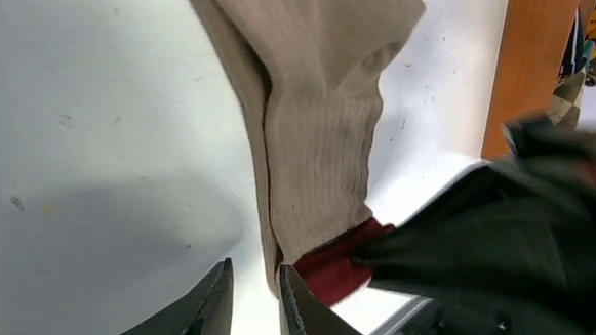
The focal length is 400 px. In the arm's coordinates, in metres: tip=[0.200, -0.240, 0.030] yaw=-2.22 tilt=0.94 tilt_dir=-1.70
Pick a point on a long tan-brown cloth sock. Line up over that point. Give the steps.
Long tan-brown cloth sock: at (306, 42)
Spot straight below the gripper: (214, 251)
Gap right in the picture ≈ 0.045 m
Gap up in the picture ≈ 0.076 m
Picture right, in the arm's axes = (cos(yaw), sin(yaw)) = (cos(-2.22), sin(-2.22)) = (-0.605, -0.797)
Picture up, in the arm's axes = (-sin(yaw), cos(yaw)) = (0.797, -0.605)
Move = gap right * picture right + gap up * picture up = 0.045 * (-0.605, -0.797) + 0.076 * (0.797, -0.605) = (0.033, -0.082) m
Goal = tip + move = (0.200, -0.240) + (0.033, -0.082) = (0.233, -0.322) m
Length of the move = sqrt(0.033^2 + (-0.082)^2) = 0.088 m
Already lined up (within 0.02 m)? 0.088 >= 0.02, so no
